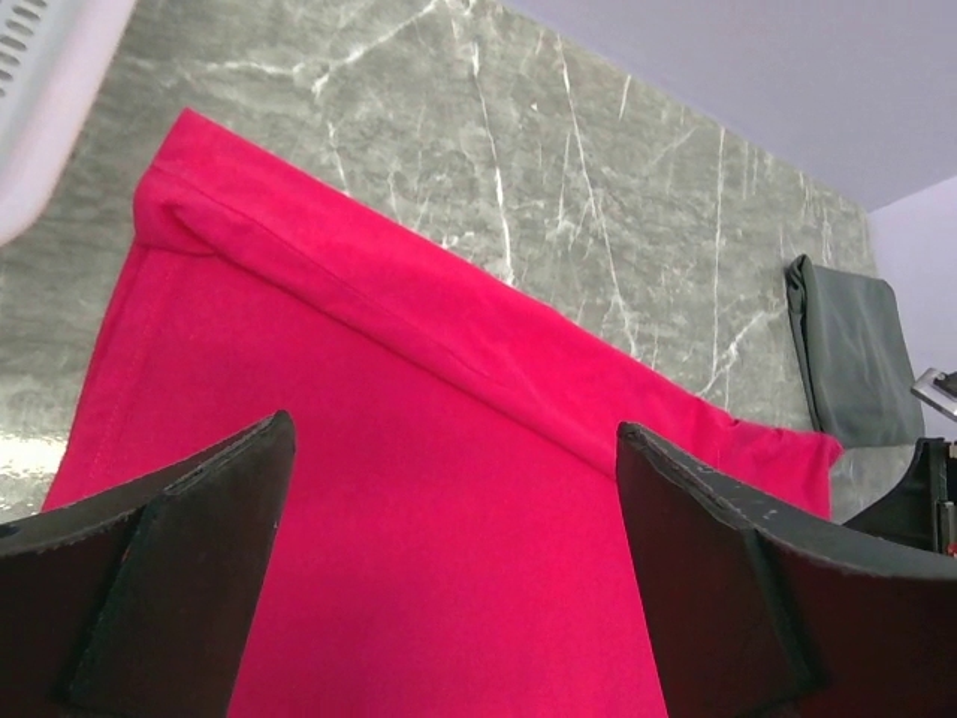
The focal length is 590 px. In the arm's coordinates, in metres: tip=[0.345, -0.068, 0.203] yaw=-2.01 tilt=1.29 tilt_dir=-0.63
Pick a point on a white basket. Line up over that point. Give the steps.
White basket: at (51, 78)
Where the gripper would land: (265, 500)
Gap right in the picture ≈ -0.114 m
Gap up in the picture ≈ 0.120 m
Picture right, in the arm's axes = (cos(yaw), sin(yaw)) = (cos(-2.01), sin(-2.01)) = (-0.425, -0.905)
Picture up, in the arm's axes = (-sin(yaw), cos(yaw)) = (0.905, -0.425)
Move = gap right × picture right + gap up × picture up = -0.114 × (-0.425, -0.905) + 0.120 × (0.905, -0.425) = (0.157, 0.052) m
New position = tip + move = (0.345, -0.068) + (0.157, 0.052) = (0.502, -0.016) m
Distance to move = √(0.157² + 0.052²) = 0.165 m
Lined up before the move (within 0.02 m)? 0.165 ≥ 0.02, so no
